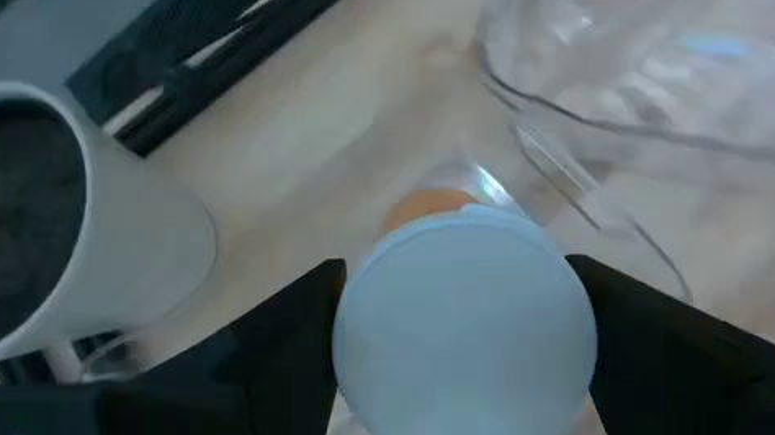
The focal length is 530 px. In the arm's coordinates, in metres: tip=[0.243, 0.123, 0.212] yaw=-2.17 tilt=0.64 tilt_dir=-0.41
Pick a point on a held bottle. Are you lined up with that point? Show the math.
Held bottle: pixel (460, 334)
Spot straight below the gripper: (452, 280)
Offset right in the picture ≈ 0.002 m
Offset up in the picture ≈ -0.011 m
Picture right, in the arm's axes = (cos(yaw), sin(yaw)) = (cos(-2.17), sin(-2.17)) = (-0.564, -0.826)
Picture up, in the arm's axes = (-sin(yaw), cos(yaw)) = (0.826, -0.564)
Move = offset right · picture right + offset up · picture up = 0.002 · (-0.564, -0.826) + (-0.011) · (0.826, -0.564) = (-0.010, 0.005) m
New position = tip + move = (0.243, 0.123) + (-0.010, 0.005) = (0.233, 0.128) m
Length of the move = √((-0.010)² + 0.005²) = 0.011 m
Lined up (within 0.02 m)? 0.011 < 0.02, so yes
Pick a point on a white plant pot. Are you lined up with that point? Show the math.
White plant pot: pixel (18, 236)
Spot straight below the gripper: (452, 280)
Offset right in the picture ≈ -0.205 m
Offset up in the picture ≈ 0.033 m
Picture right, in the arm's axes = (cos(yaw), sin(yaw)) = (cos(-2.17), sin(-2.17)) = (-0.564, -0.826)
Picture up, in the arm's axes = (-sin(yaw), cos(yaw)) = (0.826, -0.564)
Move = offset right · picture right + offset up · picture up = -0.205 · (-0.564, -0.826) + 0.033 · (0.826, -0.564) = (0.143, 0.151) m
New position = tip + move = (0.243, 0.123) + (0.143, 0.151) = (0.386, 0.274) m
Length of the move = √(0.143² + 0.151²) = 0.208 m
Lined up (within 0.02 m)? 0.208 ≥ 0.02, so no
